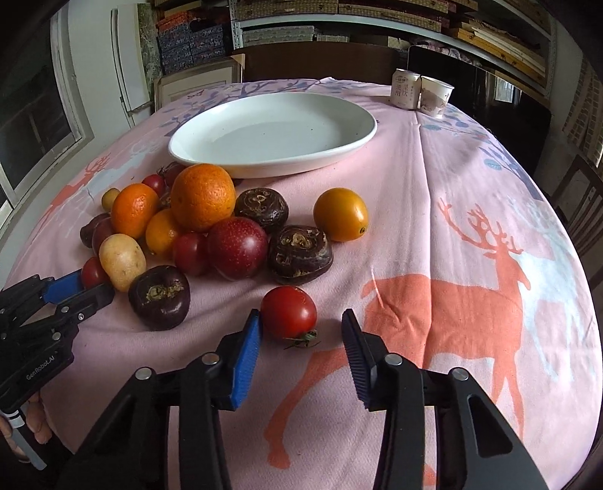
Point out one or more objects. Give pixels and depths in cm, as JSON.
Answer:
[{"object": "stemmed tomato", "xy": [288, 311], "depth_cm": 11.1}]

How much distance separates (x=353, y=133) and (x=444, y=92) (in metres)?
0.295

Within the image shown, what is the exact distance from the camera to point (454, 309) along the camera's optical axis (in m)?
0.125

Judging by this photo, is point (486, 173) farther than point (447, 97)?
No

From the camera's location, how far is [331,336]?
4.74 inches

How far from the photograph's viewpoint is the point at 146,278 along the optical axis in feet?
0.407

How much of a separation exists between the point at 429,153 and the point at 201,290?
1.007 ft

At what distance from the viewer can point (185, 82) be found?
38.30 inches

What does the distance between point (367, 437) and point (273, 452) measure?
1.74 inches

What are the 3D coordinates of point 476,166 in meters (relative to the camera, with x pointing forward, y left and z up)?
(0.236, -0.239, 0.125)

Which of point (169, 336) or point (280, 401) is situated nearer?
point (280, 401)

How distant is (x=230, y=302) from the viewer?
0.136 metres

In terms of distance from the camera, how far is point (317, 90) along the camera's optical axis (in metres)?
0.452

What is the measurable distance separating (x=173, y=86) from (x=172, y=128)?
1.172 metres

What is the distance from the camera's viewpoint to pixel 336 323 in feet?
0.410

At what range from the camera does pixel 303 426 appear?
0.088 metres

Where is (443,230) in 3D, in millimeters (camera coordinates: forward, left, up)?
(170, -119, 23)

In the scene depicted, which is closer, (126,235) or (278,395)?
(278,395)
